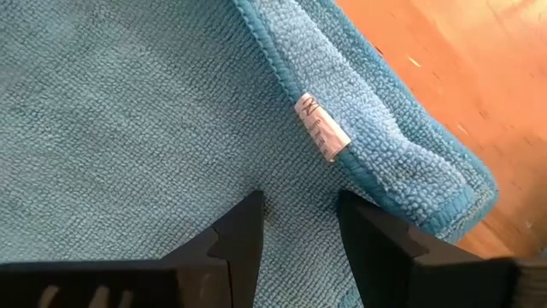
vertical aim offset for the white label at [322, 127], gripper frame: 3.1 centimeters up
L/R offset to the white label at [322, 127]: 0.4 centimeters to the right
